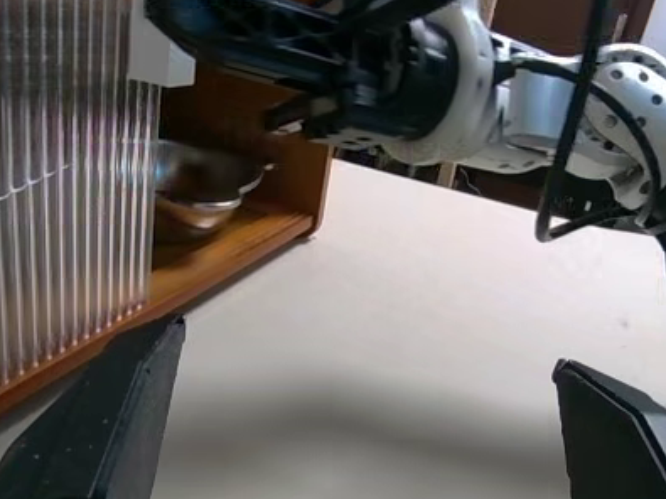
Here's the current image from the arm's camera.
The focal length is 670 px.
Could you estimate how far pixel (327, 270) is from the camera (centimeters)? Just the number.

45.7

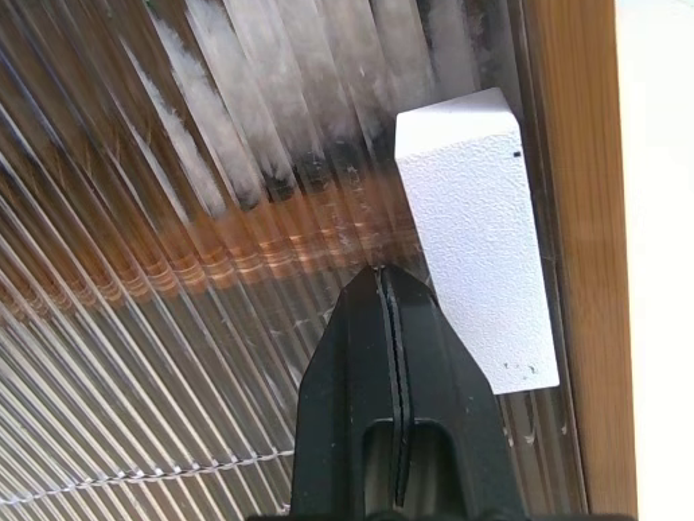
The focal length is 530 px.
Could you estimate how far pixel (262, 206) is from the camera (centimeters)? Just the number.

10.4

